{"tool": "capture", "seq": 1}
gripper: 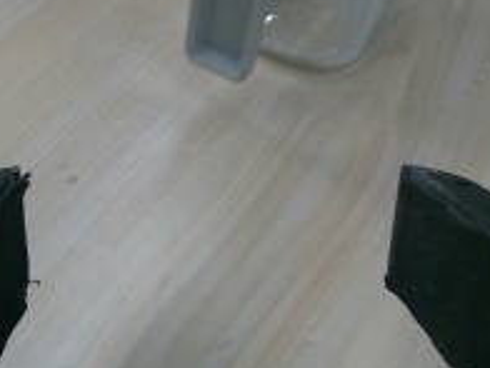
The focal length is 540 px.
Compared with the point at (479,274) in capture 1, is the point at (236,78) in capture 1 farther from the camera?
Yes.

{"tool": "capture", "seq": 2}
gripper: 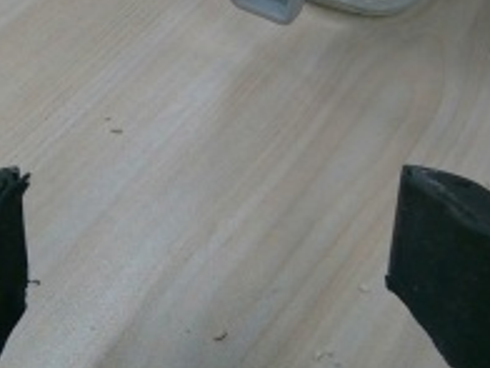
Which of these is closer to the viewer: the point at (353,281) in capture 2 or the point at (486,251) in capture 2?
The point at (486,251) in capture 2.

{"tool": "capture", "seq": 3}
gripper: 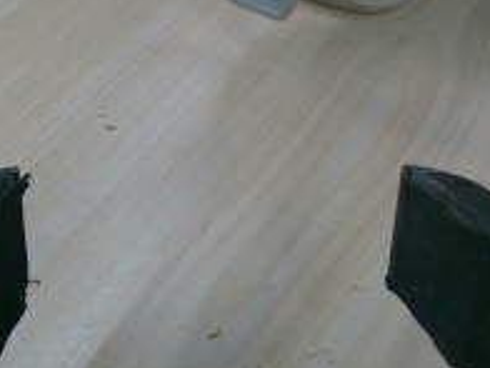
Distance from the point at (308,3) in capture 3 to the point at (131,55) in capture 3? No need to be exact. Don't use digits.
Seven centimetres.

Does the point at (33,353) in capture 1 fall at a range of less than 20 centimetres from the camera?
Yes.

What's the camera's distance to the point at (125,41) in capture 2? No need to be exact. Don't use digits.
Nineteen centimetres.

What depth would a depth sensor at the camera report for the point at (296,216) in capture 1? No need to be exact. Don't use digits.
Seventeen centimetres.

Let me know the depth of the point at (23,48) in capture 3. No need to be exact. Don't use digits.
Eighteen centimetres.

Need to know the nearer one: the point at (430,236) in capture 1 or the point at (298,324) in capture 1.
The point at (430,236) in capture 1.

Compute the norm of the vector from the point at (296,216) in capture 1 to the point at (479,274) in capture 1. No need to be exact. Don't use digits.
Nine centimetres.

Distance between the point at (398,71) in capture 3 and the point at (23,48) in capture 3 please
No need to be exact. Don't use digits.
Thirteen centimetres.

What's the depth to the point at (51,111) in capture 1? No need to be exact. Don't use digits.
Eighteen centimetres.

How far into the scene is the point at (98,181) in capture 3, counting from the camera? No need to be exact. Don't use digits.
Fifteen centimetres.

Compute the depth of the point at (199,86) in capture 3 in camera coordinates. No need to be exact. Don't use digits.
Eighteen centimetres.

